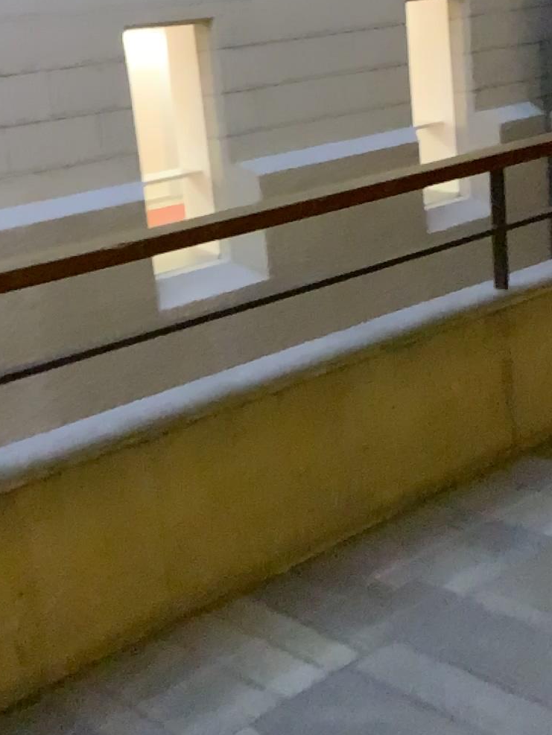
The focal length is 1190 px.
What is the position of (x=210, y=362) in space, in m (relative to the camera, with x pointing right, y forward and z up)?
(-0.18, 3.19, 0.01)

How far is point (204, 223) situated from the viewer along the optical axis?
291cm

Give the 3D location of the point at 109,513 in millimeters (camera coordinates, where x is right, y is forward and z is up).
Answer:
(-385, 2783, -337)

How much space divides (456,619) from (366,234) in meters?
1.19

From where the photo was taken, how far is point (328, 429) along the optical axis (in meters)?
3.23

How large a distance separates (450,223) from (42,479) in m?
1.65

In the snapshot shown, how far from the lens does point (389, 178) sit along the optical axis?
3.34 metres

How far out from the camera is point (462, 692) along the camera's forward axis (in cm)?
251

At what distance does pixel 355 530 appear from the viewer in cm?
333

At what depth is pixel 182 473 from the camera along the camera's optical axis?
291cm

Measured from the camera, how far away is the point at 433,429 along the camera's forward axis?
3.54 meters

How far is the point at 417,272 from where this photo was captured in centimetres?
374

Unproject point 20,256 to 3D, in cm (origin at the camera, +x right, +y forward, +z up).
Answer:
(-57, 264, 25)

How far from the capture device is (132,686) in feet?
8.70
